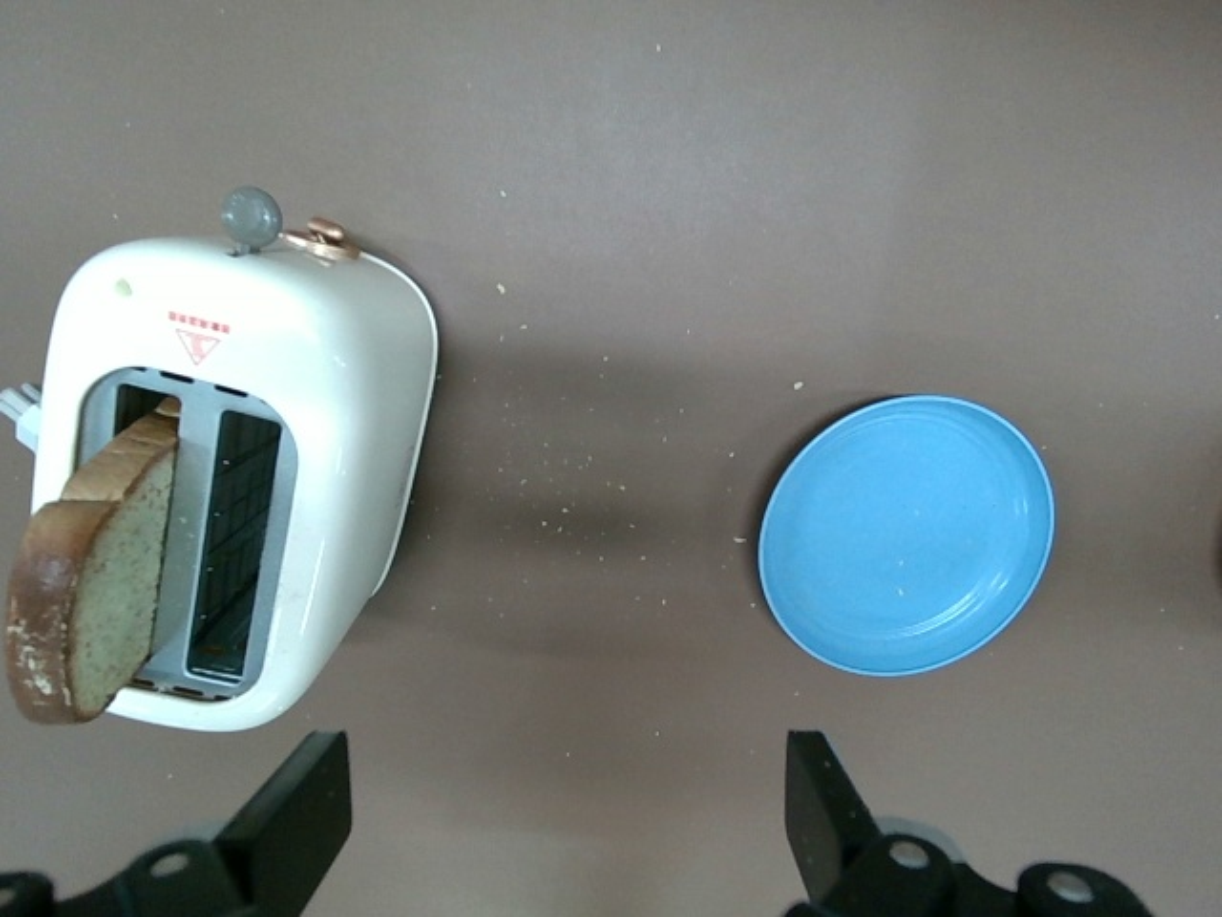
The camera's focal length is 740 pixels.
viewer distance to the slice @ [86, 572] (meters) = 0.26
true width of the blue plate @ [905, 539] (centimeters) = 20
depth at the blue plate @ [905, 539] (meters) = 0.51
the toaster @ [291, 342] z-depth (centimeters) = 30
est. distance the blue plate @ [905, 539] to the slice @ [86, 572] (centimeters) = 46
